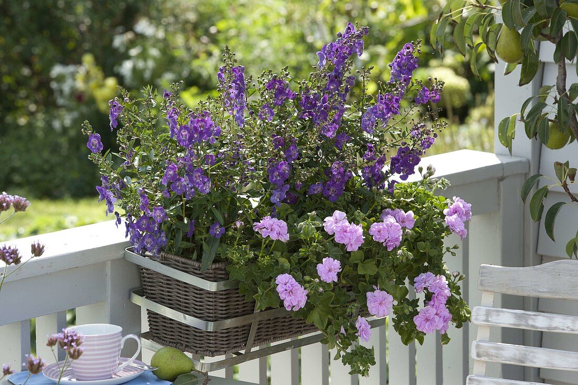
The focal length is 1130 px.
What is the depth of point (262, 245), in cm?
201.9
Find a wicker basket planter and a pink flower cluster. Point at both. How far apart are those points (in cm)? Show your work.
Wicker basket planter: pixel (207, 310), depth ≈ 205.0 cm
Pink flower cluster: pixel (434, 304), depth ≈ 211.4 cm
Difference in the image plane ≈ 42.1 cm
Depth difference = 211.4 - 205.0 = 6.4 cm
Total distance = √(difference in the image plane² + depth difference²) = √(42.1² + 6.4²) = 42.6 cm
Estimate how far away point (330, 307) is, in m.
2.05
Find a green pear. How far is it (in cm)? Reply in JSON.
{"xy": [171, 363], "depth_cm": 196.5}
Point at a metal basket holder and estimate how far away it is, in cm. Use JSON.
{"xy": [217, 323], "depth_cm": 203.1}
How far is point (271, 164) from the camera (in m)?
2.02
